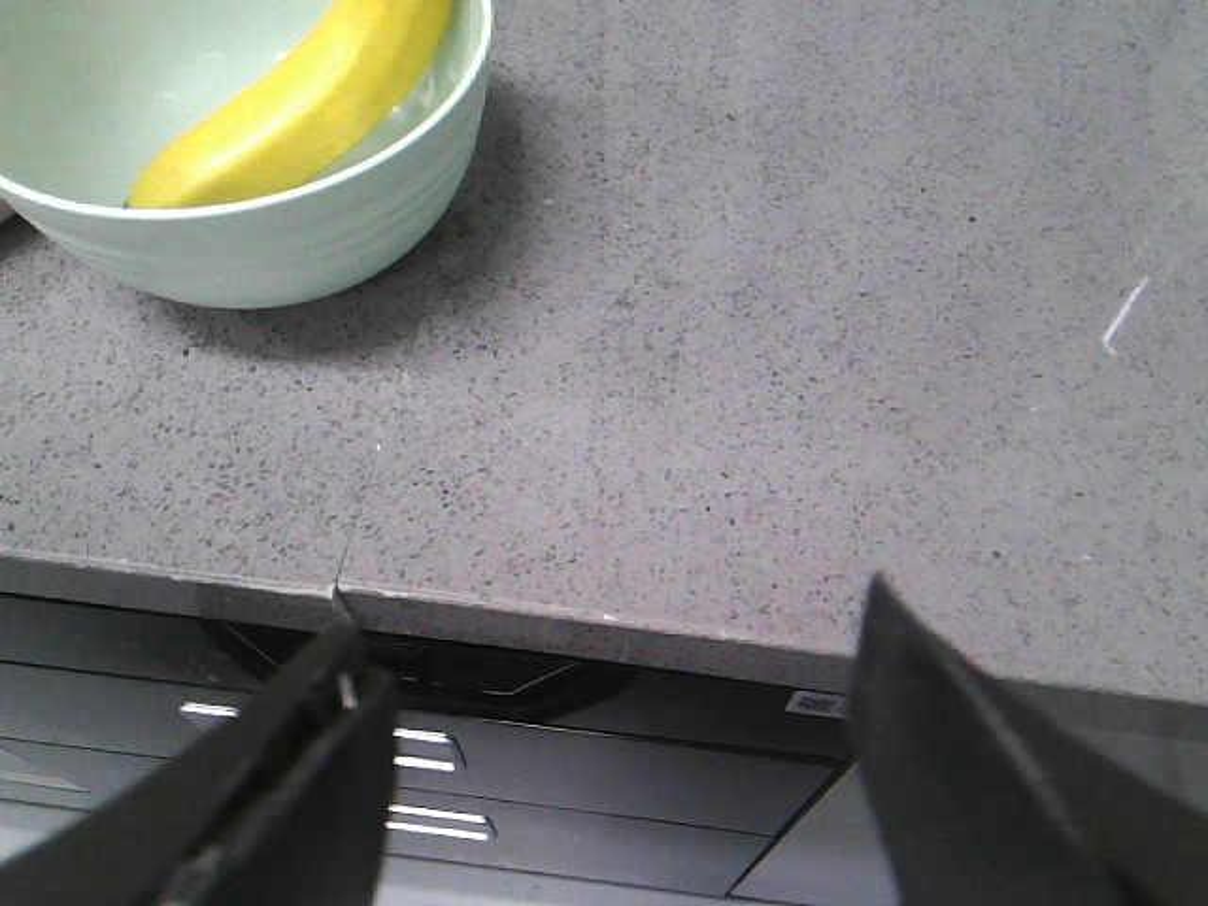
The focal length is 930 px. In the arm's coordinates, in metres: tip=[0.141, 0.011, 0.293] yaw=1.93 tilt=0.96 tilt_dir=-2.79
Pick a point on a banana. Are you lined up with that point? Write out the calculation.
Banana: at (304, 104)
Where the gripper would land, going straight down: below the picture
Offset right in the picture ≈ -0.115 m
Offset up in the picture ≈ 0.265 m
Picture right, in the arm's axes = (cos(yaw), sin(yaw)) = (cos(1.93), sin(1.93)) = (-0.352, 0.936)
Picture up, in the arm's axes = (-sin(yaw), cos(yaw)) = (-0.936, -0.352)
Move = offset right × picture right + offset up × picture up = -0.115 × (-0.352, 0.936) + 0.265 × (-0.936, -0.352) = (-0.208, -0.201) m
Goal = tip + move = (0.141, 0.011) + (-0.208, -0.201) = (-0.067, -0.190) m
Length of the move = √((-0.208)² + (-0.201)²) = 0.289 m
Lined up (within 0.02 m)? 0.289 ≥ 0.02, so no
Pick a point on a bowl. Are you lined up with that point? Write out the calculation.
Bowl: at (285, 234)
Where the gripper would land, going straight down: below the picture
Offset right in the picture ≈ -0.104 m
Offset up in the picture ≈ 0.183 m
Picture right, in the arm's axes = (cos(yaw), sin(yaw)) = (cos(1.93), sin(1.93)) = (-0.352, 0.936)
Picture up, in the arm's axes = (-sin(yaw), cos(yaw)) = (-0.936, -0.352)
Move = offset right × picture right + offset up × picture up = -0.104 × (-0.352, 0.936) + 0.183 × (-0.936, -0.352) = (-0.135, -0.162) m
Goal = tip + move = (0.141, 0.011) + (-0.135, -0.162) = (0.006, -0.151) m
Length of the move = √((-0.135)² + (-0.162)²) = 0.211 m
Lined up (within 0.02 m)? 0.211 ≥ 0.02, so no
